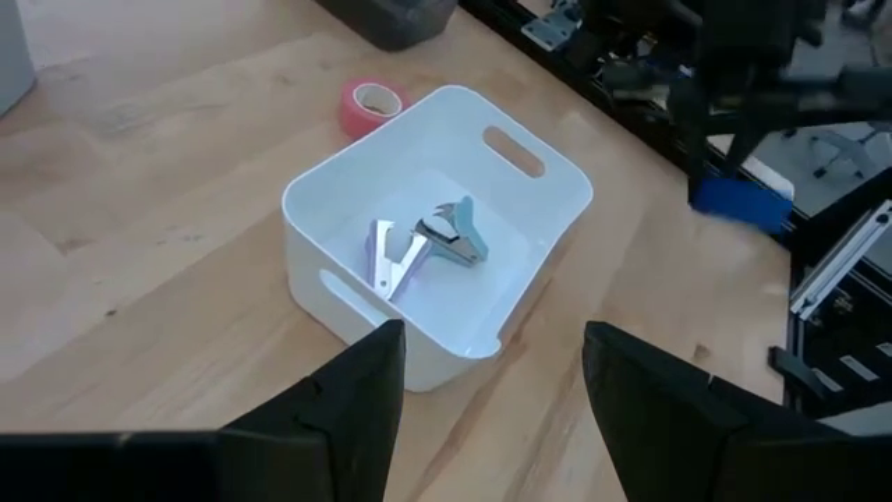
Input: To reach the red tape roll, what x, y, z offset in centimetres should be added to the fingertip position? Axes are the camera's: x right, y up, z backward.
Output: [-7.8, 15.8, -29.2]
